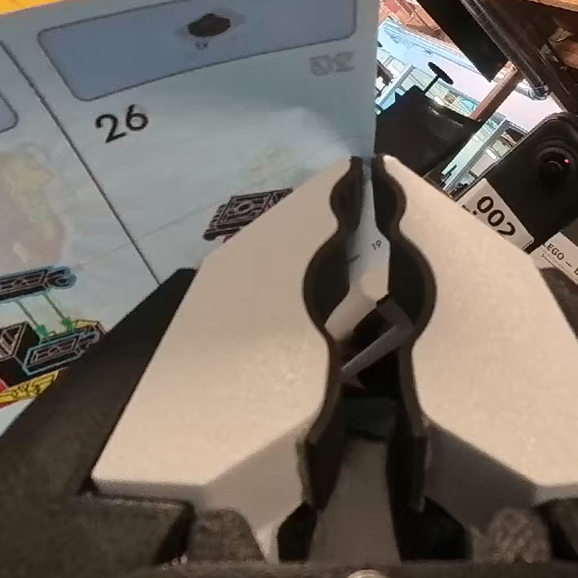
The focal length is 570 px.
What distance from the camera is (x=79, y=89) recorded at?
0.377 feet

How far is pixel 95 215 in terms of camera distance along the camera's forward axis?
132mm

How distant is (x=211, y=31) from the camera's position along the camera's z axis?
0.112 meters

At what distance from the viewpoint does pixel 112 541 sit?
0.216 feet

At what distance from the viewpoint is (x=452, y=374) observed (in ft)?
0.252

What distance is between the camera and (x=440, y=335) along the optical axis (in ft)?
0.271

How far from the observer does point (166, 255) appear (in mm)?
141
